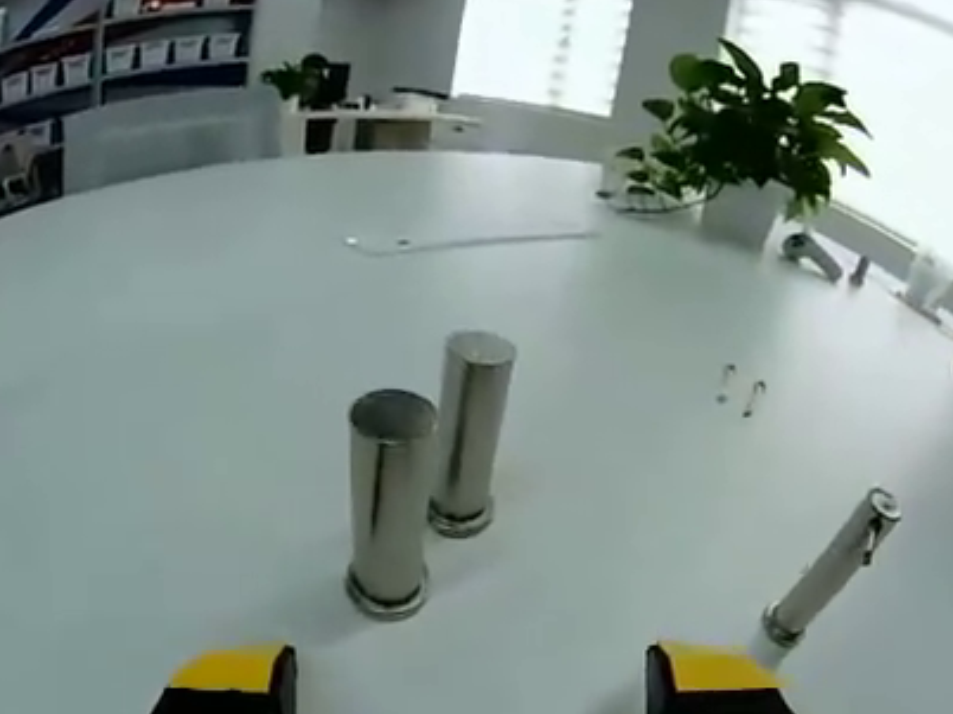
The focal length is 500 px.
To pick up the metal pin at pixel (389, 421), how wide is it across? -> Approx. 1.8 cm.
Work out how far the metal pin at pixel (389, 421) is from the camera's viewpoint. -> Approx. 10.6 cm.
